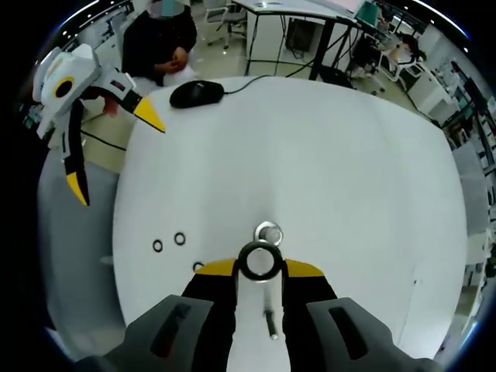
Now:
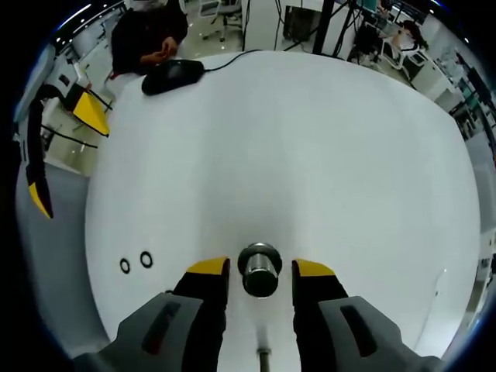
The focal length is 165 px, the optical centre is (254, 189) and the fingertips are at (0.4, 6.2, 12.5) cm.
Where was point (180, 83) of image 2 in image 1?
[204, 102]
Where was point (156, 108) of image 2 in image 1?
[182, 121]
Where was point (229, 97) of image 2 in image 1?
[245, 119]
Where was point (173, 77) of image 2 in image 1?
[197, 97]
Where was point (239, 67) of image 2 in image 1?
[254, 91]
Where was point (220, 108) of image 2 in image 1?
[239, 128]
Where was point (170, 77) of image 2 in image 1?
[195, 96]
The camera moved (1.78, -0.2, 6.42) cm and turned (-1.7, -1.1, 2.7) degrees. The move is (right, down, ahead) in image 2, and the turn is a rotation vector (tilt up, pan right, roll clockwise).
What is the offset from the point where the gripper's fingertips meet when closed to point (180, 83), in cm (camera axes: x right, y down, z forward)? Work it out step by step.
Same point in image 1: (204, 102)
Lens distortion: too large to triangulate
Depth ≈ 19.1 cm
Right of the camera ≈ -11.0 cm
Down from the camera ≈ -15.9 cm
From the fingertips = (right, down, depth) - fingertips = (-11.0, -15.9, 19.1) - (0.4, 6.2, 12.5) = (-11.4, -22.1, 6.6) cm
Between the fingers? no
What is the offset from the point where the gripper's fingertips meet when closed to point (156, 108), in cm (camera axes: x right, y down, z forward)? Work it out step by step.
Same point in image 1: (182, 121)
Lens distortion: too large to triangulate
Depth ≈ 18.9 cm
Right of the camera ≈ -14.4 cm
Down from the camera ≈ -11.8 cm
From the fingertips = (right, down, depth) - fingertips = (-14.4, -11.8, 18.9) - (0.4, 6.2, 12.5) = (-14.8, -18.0, 6.4) cm
Between the fingers? no
